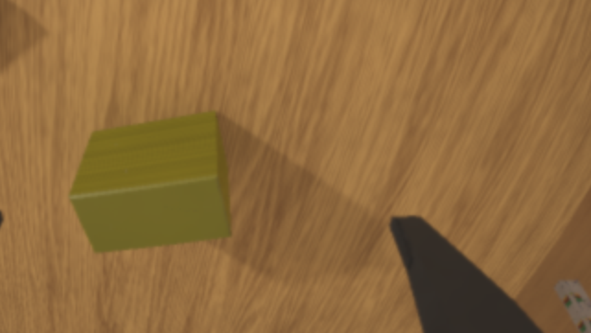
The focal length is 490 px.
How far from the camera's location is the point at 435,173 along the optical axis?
0.26 metres

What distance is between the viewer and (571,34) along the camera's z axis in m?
0.22

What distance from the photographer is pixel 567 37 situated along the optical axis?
0.22 m

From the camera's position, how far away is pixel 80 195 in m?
0.17

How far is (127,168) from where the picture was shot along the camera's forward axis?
18.6 centimetres

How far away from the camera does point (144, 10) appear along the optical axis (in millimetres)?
184

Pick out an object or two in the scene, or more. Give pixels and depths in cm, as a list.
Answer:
- block (153, 184): 17.6 cm

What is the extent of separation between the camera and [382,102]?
228mm
